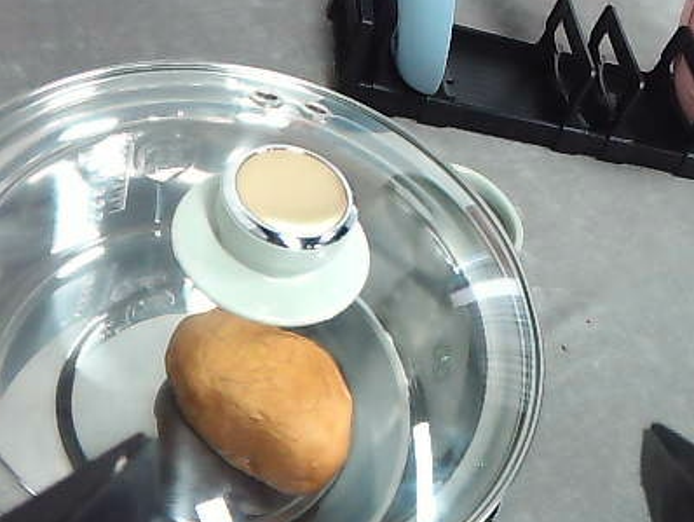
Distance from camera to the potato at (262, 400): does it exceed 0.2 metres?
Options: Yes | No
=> Yes
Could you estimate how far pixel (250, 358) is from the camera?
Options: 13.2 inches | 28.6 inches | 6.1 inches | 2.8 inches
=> 13.2 inches
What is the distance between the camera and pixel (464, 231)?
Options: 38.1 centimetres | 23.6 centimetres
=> 38.1 centimetres
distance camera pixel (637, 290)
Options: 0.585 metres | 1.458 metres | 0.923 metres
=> 0.585 metres
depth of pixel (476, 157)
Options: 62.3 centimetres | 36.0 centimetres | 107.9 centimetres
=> 62.3 centimetres
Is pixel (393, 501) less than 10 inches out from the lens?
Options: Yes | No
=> No
